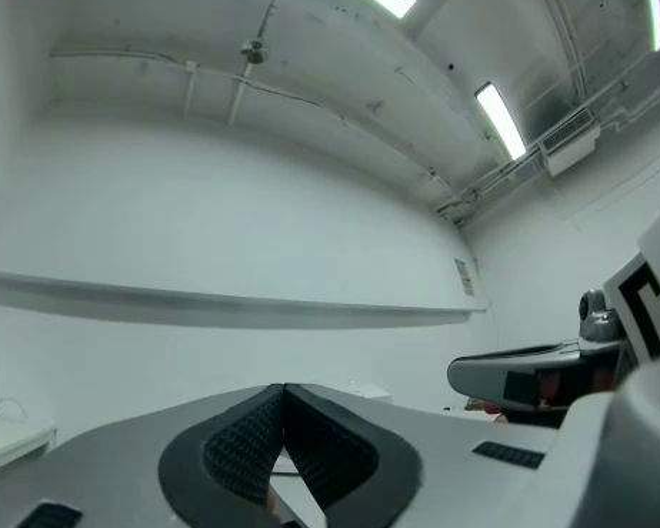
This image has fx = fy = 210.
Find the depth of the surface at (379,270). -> The depth is 1.83 metres.
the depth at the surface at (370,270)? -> Close to 1.77 metres.
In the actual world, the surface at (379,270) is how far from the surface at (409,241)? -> Around 0.76 metres, point to point.
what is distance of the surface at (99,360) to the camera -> Close to 0.61 metres.
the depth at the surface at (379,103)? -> Its depth is about 1.94 metres.
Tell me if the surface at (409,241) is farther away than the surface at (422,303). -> Yes
